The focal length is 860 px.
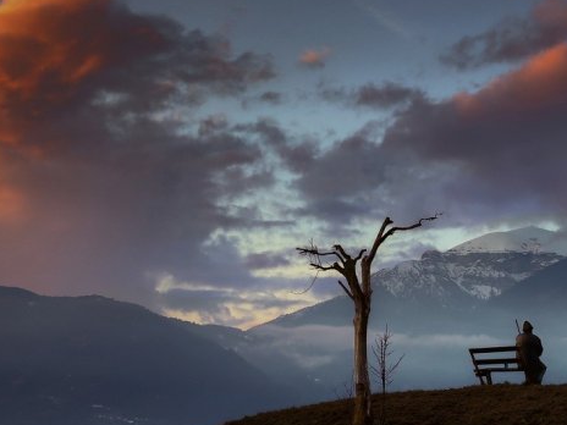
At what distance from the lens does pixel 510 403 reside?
163ft

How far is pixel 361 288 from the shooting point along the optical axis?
1963 inches

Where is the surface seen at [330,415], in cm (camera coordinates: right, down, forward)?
(286, 1215, 5260)

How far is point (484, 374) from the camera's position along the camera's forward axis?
56705 mm

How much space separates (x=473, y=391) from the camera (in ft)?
179

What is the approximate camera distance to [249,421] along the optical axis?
184 ft

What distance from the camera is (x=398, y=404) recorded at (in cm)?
5358

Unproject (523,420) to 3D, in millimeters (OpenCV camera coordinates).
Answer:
(12866, 11132, 46502)

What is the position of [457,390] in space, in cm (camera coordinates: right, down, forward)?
(1109, 1128, 5529)

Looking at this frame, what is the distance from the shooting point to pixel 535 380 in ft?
180

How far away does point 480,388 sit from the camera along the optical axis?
181ft

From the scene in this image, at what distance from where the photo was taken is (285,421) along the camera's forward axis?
53882 millimetres
